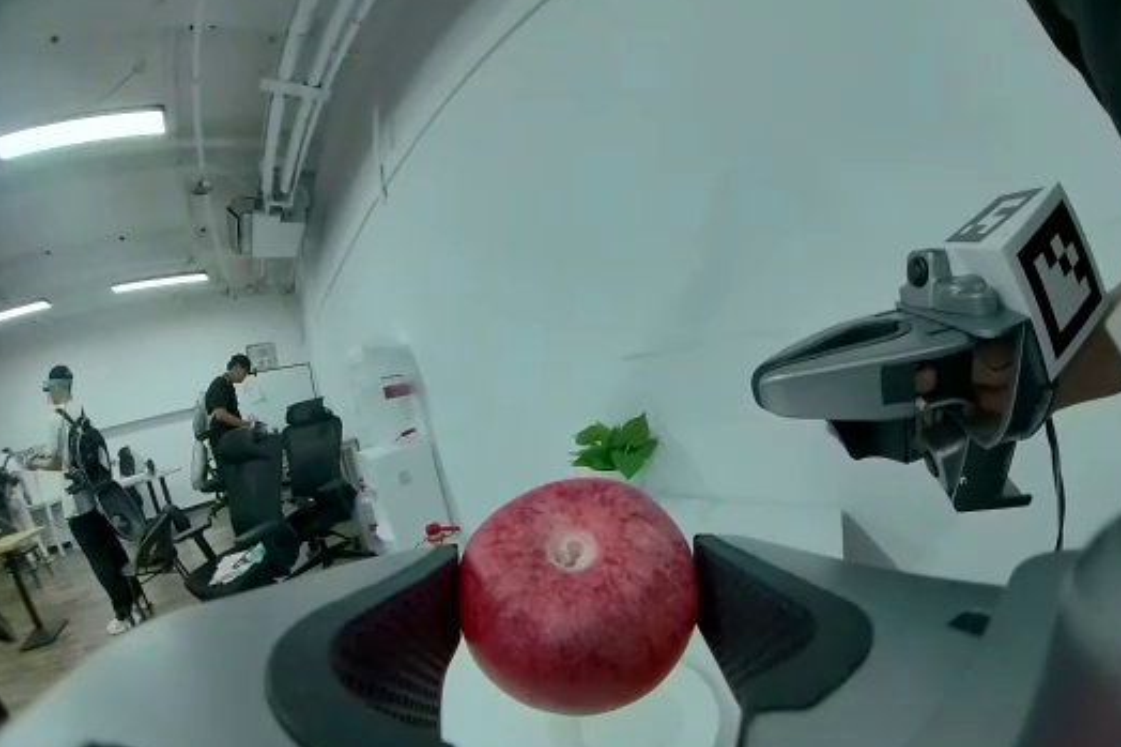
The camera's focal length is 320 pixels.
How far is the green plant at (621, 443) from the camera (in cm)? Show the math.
Actual size ≈ 16.5 cm
Opposite edges: (578, 434), (654, 450)
Apparent size = sqrt((654 - 578)^2 + (450 - 434)^2) = 78 px
Distance from the camera = focal length * actual size / apparent size = 320 * 16.5 / 78 = 67.7 cm
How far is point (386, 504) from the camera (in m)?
1.252
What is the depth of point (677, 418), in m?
0.634
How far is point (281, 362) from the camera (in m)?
3.719
